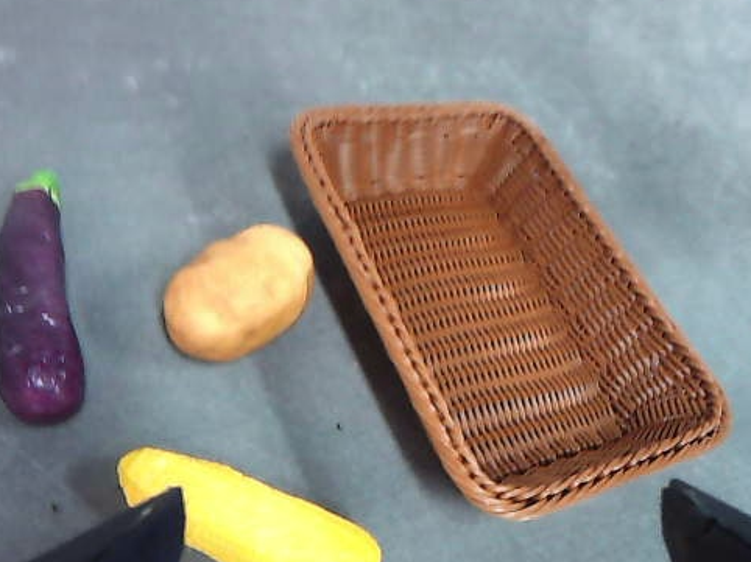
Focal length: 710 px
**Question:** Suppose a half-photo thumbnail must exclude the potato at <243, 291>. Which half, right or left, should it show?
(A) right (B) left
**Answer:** (A)

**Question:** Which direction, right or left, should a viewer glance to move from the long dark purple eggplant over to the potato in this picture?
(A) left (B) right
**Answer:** (B)

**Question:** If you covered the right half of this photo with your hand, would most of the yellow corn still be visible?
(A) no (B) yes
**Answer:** (B)

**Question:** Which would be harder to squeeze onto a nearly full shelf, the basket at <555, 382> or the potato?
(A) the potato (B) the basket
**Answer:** (B)

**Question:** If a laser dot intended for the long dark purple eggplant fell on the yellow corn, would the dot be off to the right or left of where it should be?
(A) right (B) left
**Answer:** (A)

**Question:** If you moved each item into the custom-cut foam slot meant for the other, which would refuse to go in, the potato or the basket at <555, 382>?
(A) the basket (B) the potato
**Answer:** (A)

